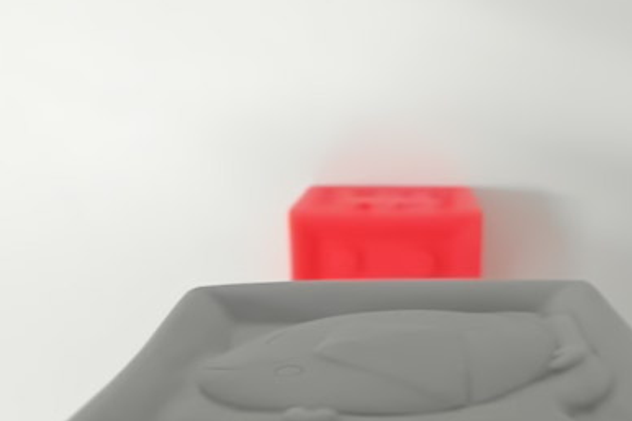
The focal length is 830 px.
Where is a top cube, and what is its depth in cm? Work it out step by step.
Position in the image: (352, 231)
Edges: (292, 232), (480, 230)
Apparent size = sqrt((480 - 292)^2 + (232 - 230)^2) = 188 px
True size: about 5.2 cm
Distance from the camera = focal length * true size / apparent size = 830 * 5.2 / 188 = 23.0 cm
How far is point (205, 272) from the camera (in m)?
0.283
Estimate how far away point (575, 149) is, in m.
0.272
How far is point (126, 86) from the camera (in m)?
0.267
